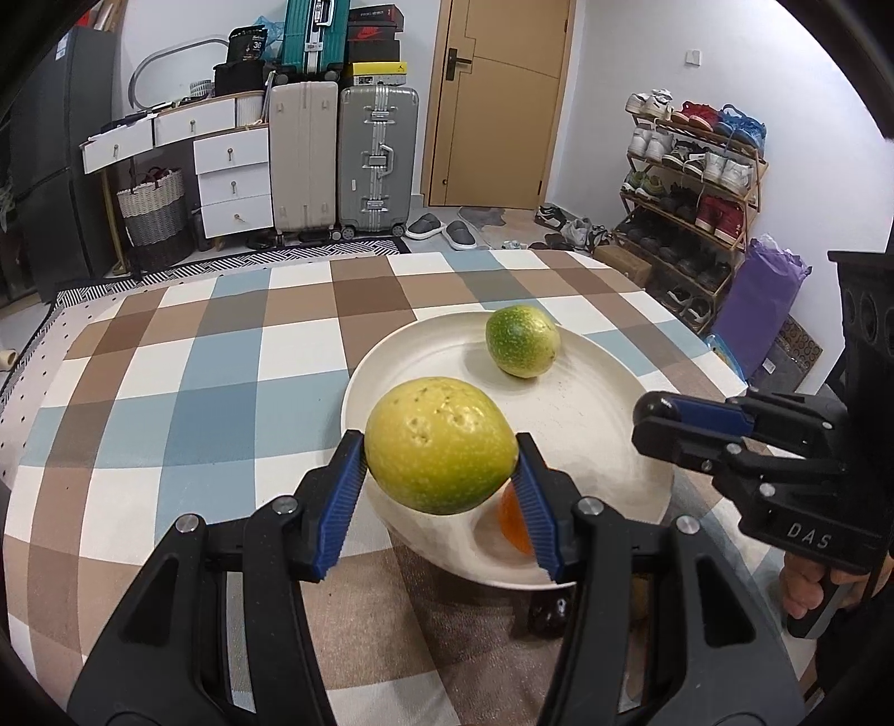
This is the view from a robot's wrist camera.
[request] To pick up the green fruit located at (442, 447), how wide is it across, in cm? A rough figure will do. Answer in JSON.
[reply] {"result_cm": 5}
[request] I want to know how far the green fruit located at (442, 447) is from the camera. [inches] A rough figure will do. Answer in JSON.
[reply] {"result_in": 4}
